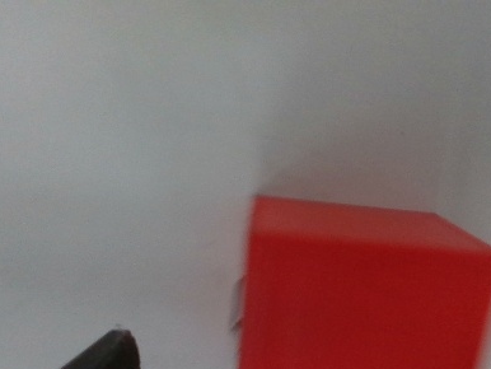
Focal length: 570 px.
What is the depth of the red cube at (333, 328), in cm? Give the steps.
True span ≈ 5.0 cm
Endpoints: (241, 320), (479, 342)
Apparent span = sqrt((479 - 241)^2 + (342 - 320)^2) = 239 px
Distance from the camera = focal length * true span / apparent span = 570 * 5.0 / 239 = 11.9 cm
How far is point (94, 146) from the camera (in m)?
0.138
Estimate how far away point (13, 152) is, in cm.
13.7
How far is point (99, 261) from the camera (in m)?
0.144
